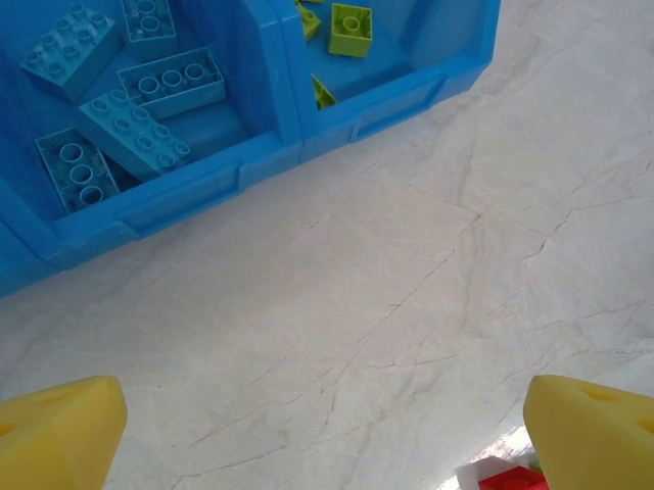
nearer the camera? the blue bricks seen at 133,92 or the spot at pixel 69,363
The spot at pixel 69,363

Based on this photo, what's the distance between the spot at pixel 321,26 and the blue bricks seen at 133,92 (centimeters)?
16.2 cm

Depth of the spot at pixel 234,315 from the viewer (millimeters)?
256 mm

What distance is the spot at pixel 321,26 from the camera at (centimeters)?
33.1 cm

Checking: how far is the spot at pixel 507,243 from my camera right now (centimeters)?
30.0 cm

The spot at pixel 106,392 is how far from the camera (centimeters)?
8.6 cm

